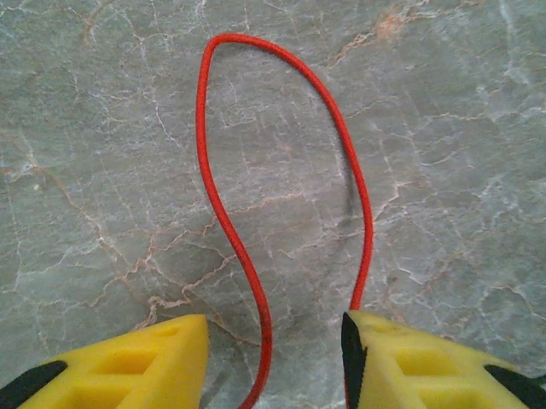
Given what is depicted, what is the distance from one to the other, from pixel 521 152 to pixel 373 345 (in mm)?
136

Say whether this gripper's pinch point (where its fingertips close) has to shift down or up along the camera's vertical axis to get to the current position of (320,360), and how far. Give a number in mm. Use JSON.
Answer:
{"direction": "down", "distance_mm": 25}

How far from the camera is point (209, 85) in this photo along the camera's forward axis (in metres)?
0.131

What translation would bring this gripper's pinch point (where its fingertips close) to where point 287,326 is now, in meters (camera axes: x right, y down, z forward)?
(0.006, 0.011, 0.033)

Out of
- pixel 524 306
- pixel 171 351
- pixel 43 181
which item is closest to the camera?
pixel 171 351

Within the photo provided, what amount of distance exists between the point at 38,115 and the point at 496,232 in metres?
0.190

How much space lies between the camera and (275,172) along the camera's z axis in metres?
0.132

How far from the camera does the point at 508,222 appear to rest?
0.148 m

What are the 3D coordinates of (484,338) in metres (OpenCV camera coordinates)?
(0.091, 0.056, 0.140)

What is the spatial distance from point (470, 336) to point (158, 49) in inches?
6.77

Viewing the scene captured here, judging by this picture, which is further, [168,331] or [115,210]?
[115,210]

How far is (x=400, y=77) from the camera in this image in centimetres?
14.6

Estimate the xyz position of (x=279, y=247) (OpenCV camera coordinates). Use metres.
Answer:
(0.004, 0.016, 0.129)

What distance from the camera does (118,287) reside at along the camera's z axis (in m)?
0.118

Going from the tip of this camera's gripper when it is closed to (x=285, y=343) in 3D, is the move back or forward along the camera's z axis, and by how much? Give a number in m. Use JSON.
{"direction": "forward", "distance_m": 0.032}

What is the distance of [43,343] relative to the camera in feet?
0.369

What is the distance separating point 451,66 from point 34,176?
0.582ft

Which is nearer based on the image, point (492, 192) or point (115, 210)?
point (115, 210)

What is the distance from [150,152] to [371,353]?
100mm

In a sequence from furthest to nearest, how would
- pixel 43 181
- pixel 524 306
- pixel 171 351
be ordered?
pixel 524 306
pixel 43 181
pixel 171 351

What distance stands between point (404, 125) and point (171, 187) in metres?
0.101

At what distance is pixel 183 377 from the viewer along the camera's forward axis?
0.244 feet

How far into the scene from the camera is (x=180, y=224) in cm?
12.4

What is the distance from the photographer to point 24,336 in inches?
4.40

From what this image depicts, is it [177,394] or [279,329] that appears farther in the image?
[279,329]

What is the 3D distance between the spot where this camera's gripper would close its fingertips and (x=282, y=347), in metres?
0.037

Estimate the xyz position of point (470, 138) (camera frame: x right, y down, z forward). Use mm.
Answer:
(90, -30, 149)
